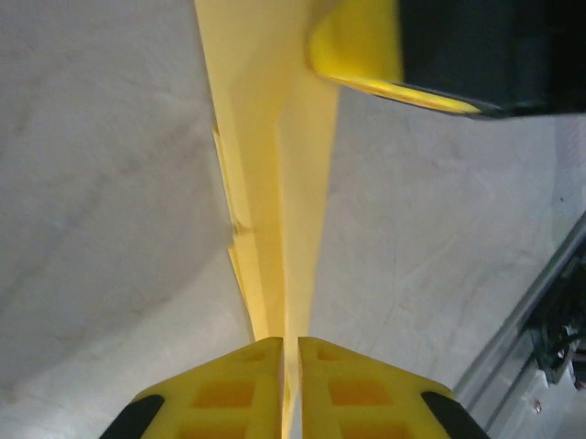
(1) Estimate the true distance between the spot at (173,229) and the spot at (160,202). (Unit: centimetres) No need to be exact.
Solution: 1 centimetre
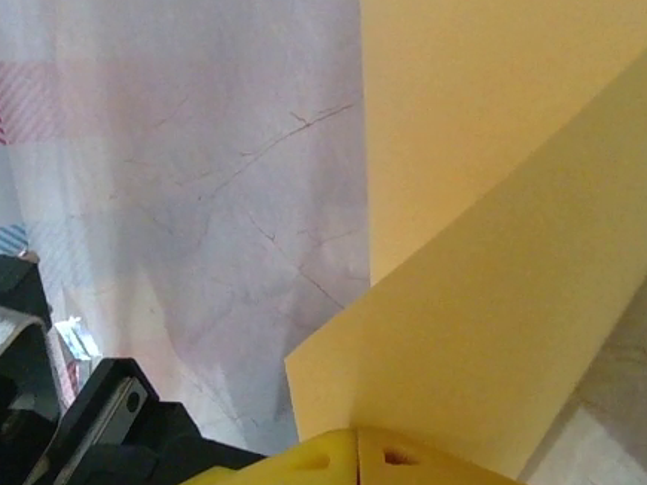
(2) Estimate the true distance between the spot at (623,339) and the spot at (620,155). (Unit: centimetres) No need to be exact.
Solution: 3 centimetres
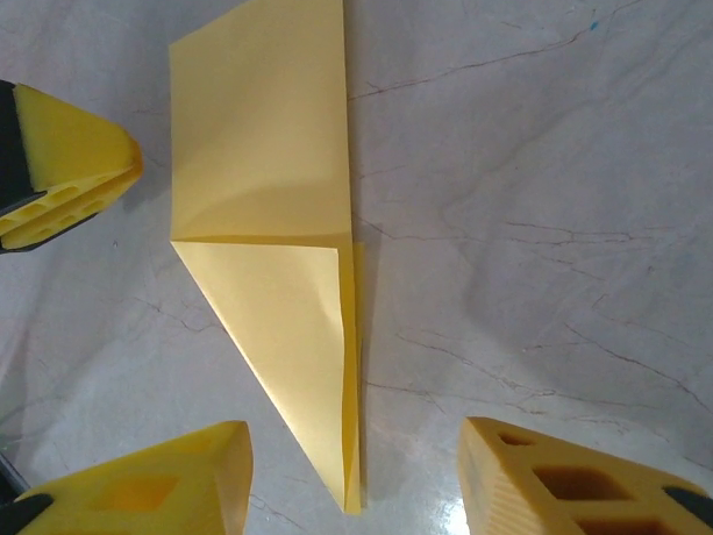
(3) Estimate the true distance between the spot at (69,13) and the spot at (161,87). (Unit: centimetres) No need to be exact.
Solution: 13 centimetres
